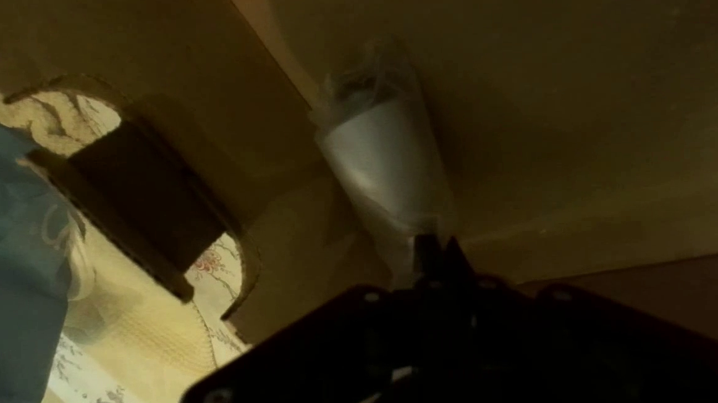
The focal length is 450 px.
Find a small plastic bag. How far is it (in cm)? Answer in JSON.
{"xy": [374, 137], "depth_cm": 16.2}
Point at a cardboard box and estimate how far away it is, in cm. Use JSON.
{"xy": [586, 77], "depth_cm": 15.0}
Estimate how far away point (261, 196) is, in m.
0.18
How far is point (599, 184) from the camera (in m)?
0.17
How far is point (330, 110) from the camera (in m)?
0.17
